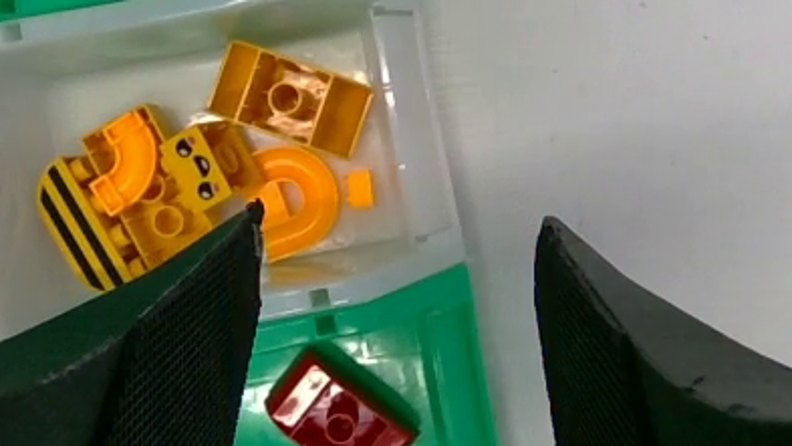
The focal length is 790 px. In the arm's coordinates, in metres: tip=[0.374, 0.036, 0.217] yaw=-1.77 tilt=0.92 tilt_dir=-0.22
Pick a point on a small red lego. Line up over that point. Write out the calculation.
Small red lego: pixel (319, 406)
Spot straight below the gripper: (402, 195)
Offset right in the picture ≈ -0.034 m
Offset up in the picture ≈ -0.090 m
Picture right, in the arm's axes = (cos(yaw), sin(yaw)) = (cos(-1.77), sin(-1.77)) = (-0.198, -0.980)
Picture up, in the arm's axes = (-sin(yaw), cos(yaw)) = (0.980, -0.198)
Move = offset right × picture right + offset up × picture up = -0.034 × (-0.198, -0.980) + (-0.090) × (0.980, -0.198) = (-0.081, 0.051) m
Goal = tip + move = (0.374, 0.036) + (-0.081, 0.051) = (0.293, 0.087) m
Length of the move = √((-0.081)² + 0.051²) = 0.096 m
Lined up before moving (within 0.02 m)? 0.096 ≥ 0.02, so no
